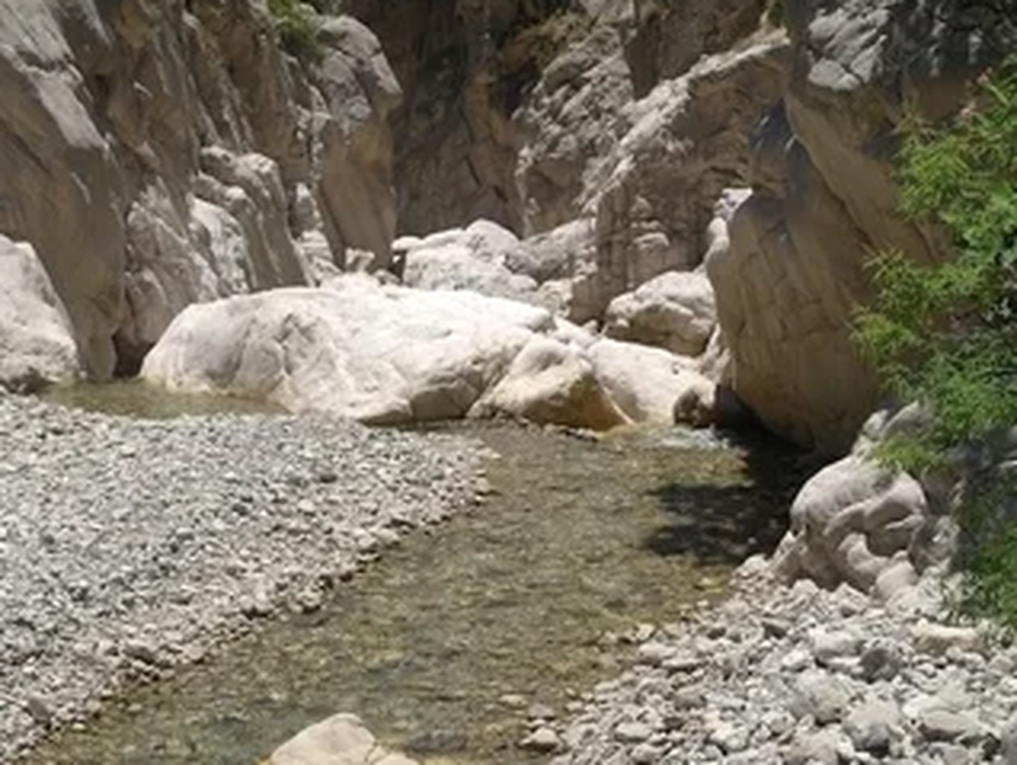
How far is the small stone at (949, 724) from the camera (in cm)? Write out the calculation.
Endpoints: (918, 722), (980, 726)
Real span ≈ 29.7 cm
Apparent span = √((980 − 918)² + (726 − 722)²) = 62 px
Focal length ≈ 1780 px
Depth = focal length × real span ÷ apparent span = 1780 × 29.7 ÷ 62 = 852.7 cm
